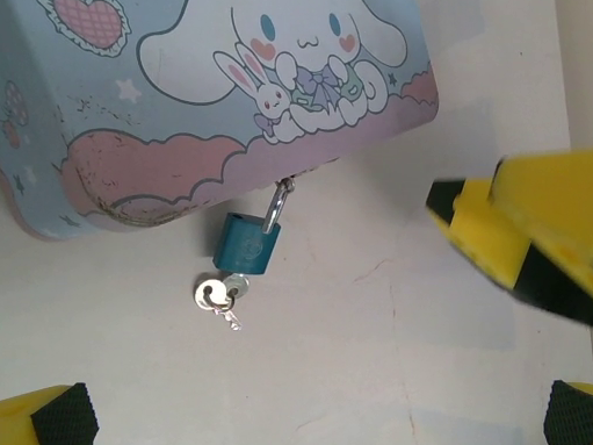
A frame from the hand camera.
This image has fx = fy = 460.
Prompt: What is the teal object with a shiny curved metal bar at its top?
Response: It is a padlock.

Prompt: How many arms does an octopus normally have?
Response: An octopus normally has eight arms.

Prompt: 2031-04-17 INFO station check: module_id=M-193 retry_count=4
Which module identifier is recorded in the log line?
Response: M-193

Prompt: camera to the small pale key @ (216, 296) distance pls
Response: About 8.1 inches from the camera.

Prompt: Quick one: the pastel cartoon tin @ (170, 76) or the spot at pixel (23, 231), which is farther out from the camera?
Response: My answer is the spot at pixel (23, 231).

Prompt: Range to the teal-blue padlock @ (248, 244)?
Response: That's 7.8 inches.

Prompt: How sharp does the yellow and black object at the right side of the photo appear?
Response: Blurred and out of focus

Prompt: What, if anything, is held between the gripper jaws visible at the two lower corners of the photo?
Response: Nothing appears to be held between those jaws.

